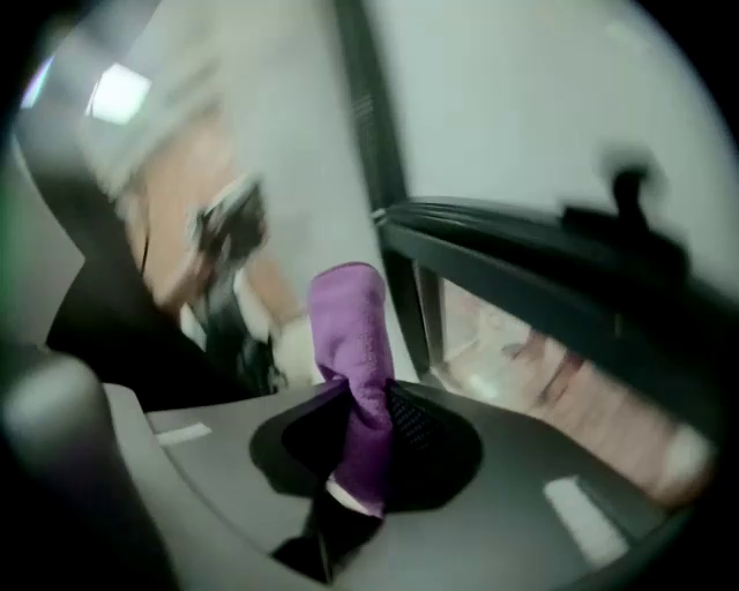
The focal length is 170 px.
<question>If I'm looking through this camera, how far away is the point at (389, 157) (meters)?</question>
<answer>Roughly 0.329 meters from the viewpoint.</answer>
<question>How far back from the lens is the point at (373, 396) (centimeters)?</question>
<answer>Somewhere near 9.0 centimeters.</answer>
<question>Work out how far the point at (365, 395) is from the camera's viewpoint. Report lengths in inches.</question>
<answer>Estimated at 3.5 inches.</answer>
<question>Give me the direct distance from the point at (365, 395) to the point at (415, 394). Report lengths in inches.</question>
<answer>approx 1.1 inches</answer>
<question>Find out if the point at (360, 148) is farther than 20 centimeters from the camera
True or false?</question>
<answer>True</answer>
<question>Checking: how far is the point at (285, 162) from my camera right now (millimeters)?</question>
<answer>366 millimeters or so.</answer>
